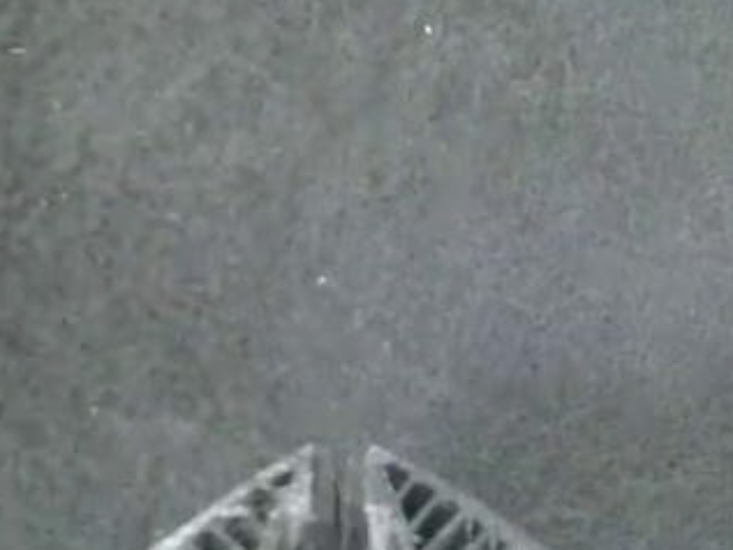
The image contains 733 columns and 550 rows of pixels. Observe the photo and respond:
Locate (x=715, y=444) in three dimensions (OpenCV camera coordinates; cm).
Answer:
(5.7, 2.8, 16.8)

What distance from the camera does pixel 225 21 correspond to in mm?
166

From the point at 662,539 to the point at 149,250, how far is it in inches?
3.67

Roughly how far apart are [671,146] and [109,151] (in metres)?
0.09

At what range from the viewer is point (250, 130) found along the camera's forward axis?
16.5 cm

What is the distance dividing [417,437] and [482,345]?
1.8 cm

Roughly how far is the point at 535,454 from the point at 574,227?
0.04m

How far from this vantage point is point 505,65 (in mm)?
170

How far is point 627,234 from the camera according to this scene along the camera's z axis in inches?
6.67

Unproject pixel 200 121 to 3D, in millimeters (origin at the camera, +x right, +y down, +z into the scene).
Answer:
(-25, -23, 164)

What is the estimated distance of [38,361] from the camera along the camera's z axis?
159mm

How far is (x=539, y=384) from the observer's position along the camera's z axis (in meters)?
0.17

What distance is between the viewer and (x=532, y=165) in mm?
169

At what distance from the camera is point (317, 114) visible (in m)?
0.17

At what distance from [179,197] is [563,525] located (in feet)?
0.26

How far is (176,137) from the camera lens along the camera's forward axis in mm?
163

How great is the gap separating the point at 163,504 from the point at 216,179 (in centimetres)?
5.0

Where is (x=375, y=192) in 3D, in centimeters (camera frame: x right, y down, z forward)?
(0.1, -1.3, 16.6)
